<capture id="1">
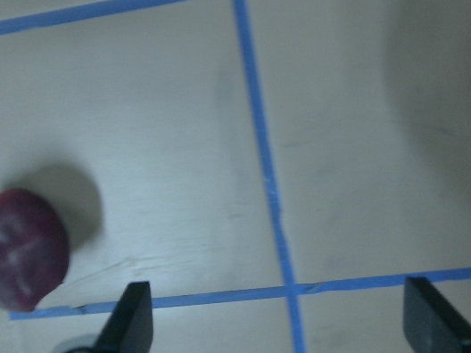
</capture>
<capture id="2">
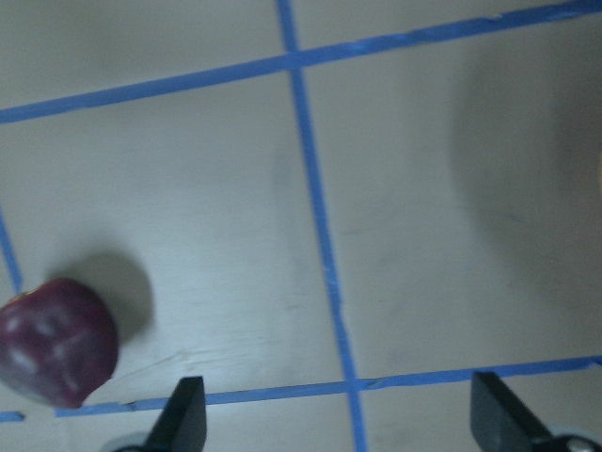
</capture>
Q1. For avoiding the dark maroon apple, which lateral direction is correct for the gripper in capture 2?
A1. right

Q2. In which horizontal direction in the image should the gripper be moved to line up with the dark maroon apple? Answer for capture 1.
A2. left

